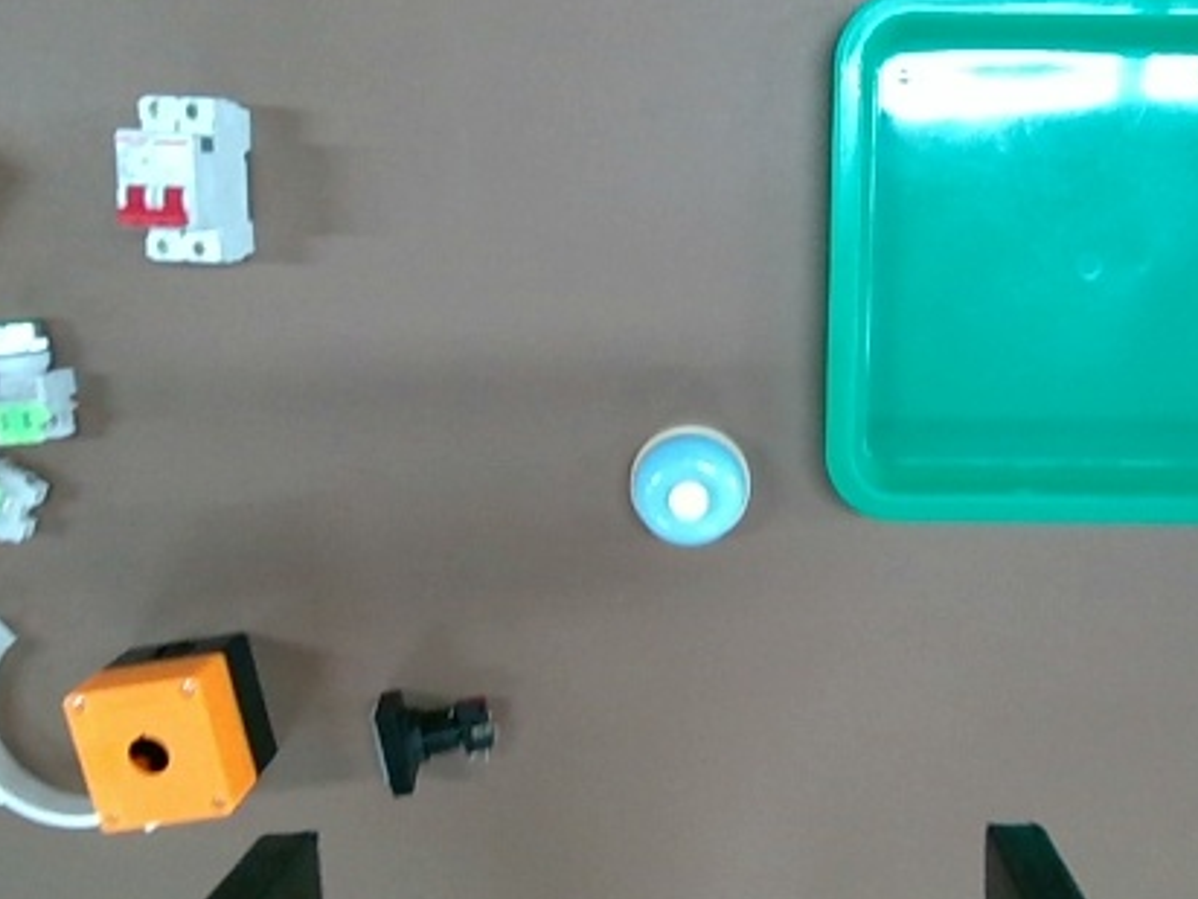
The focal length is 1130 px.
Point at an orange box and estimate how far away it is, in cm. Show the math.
Pixel: (170, 725)
Edges: (148, 649), (193, 818)
Apparent size = √((193 − 148)² + (818 − 649)²) = 175 px
True size ≈ 9.4 cm
Distance = focal length × true size / apparent size = 1130 × 9.4 / 175 = 60.7 cm
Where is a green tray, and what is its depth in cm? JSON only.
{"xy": [1164, 237], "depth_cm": 58.0}
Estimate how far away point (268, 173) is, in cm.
57.7
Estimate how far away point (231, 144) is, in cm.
55.2
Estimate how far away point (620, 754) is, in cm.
64.4
